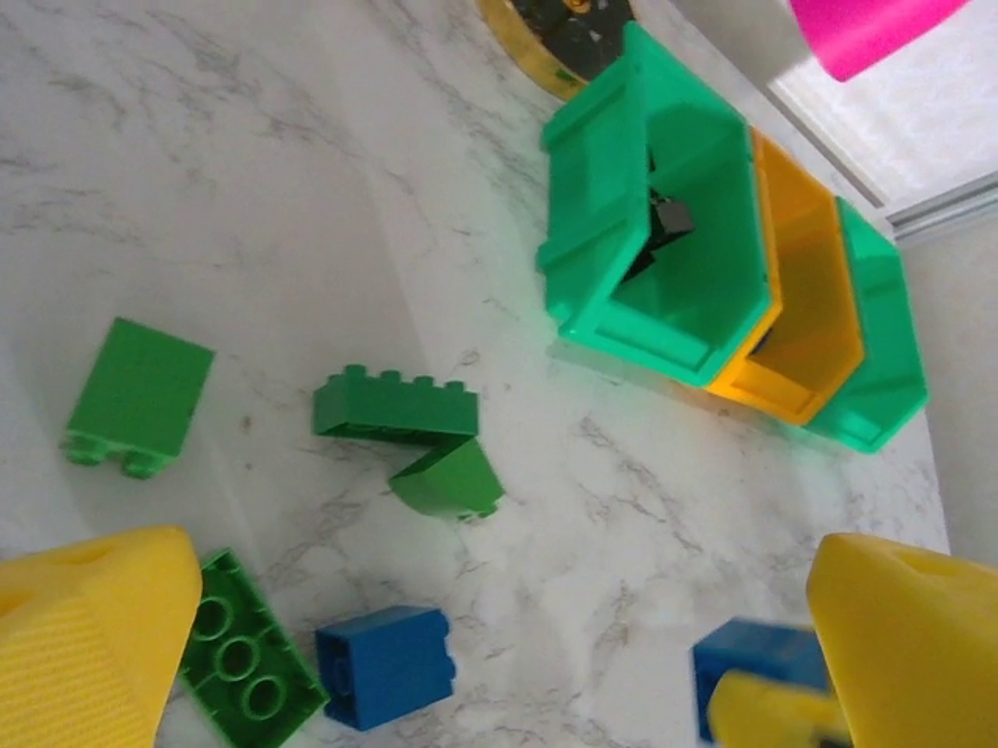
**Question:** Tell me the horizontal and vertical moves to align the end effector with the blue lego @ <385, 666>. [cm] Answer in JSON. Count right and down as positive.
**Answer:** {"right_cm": -4.1, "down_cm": 12.3}

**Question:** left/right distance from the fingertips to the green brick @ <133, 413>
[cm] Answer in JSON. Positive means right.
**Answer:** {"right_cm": -11.4}

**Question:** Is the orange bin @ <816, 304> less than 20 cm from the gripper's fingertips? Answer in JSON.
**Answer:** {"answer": false}

